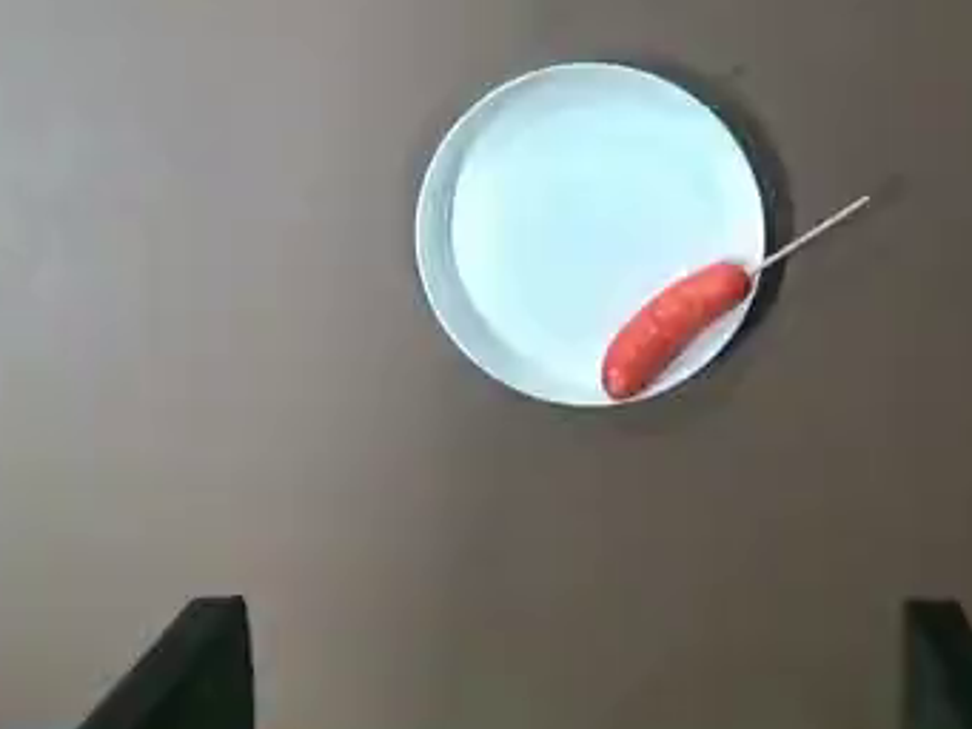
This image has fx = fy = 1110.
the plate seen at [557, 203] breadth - 18 cm.
